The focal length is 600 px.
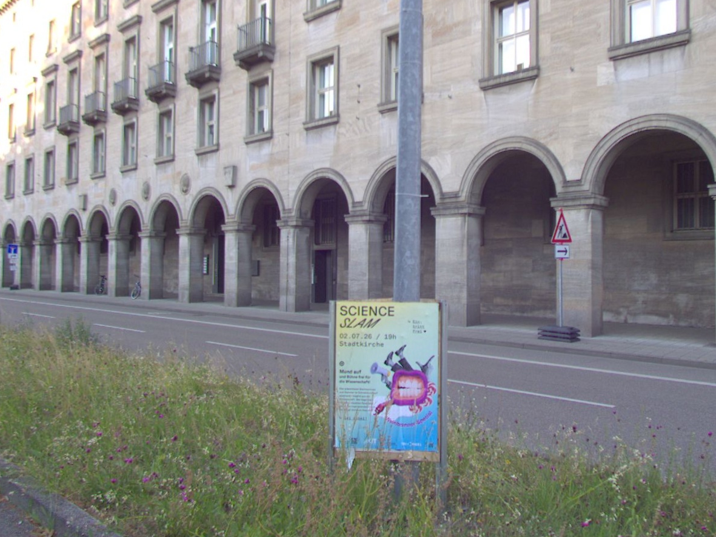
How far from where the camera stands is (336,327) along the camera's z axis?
58.6ft

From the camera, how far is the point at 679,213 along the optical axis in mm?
16099

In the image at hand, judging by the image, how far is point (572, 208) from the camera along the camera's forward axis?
1447 centimetres

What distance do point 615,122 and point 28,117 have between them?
1595 inches

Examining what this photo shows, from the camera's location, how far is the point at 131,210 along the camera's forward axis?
104ft

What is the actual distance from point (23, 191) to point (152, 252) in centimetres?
1820

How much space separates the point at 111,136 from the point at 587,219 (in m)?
26.6

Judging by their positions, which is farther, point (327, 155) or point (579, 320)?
point (327, 155)

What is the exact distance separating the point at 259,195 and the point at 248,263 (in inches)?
108

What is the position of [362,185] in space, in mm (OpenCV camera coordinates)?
(163, -2622, 19529)

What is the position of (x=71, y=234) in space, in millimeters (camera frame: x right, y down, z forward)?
(-17360, -2005, 37529)

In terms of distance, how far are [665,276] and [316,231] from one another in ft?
47.4

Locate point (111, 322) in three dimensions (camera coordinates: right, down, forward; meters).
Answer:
(-7.64, 1.61, 19.29)

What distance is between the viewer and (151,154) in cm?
2953

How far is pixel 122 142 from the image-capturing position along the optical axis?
104 ft

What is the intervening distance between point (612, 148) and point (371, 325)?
26.5 ft

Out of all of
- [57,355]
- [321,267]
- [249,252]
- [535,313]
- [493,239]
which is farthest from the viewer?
[321,267]

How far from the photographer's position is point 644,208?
16.6 metres

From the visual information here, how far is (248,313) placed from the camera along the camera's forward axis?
22.8 metres

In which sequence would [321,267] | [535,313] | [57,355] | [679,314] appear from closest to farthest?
1. [57,355]
2. [679,314]
3. [535,313]
4. [321,267]

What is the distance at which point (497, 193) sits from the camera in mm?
19933

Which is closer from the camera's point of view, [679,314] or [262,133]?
[679,314]

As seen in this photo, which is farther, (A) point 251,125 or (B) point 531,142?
(A) point 251,125
